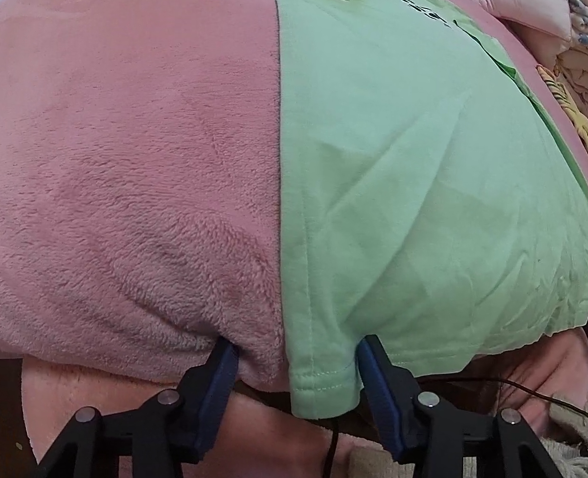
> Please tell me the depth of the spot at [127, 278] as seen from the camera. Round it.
9 cm
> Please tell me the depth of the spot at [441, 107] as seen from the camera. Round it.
16 cm
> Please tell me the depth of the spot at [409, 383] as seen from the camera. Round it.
8 cm
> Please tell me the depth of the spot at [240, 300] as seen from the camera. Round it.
10 cm
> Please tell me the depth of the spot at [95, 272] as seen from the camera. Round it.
9 cm
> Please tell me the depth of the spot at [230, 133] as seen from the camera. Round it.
11 cm
